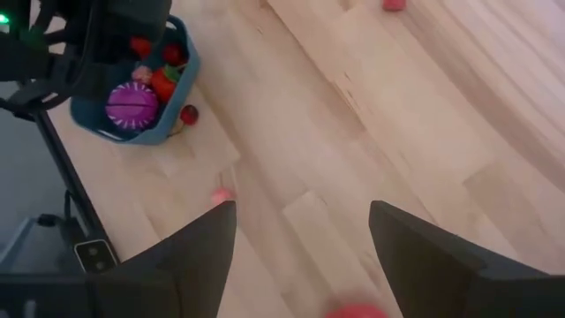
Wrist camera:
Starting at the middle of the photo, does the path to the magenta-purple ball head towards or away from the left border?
towards
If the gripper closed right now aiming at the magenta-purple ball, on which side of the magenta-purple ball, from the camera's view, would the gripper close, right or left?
right
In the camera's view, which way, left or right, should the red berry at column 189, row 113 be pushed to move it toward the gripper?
right
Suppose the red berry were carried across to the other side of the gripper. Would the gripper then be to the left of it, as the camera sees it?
yes
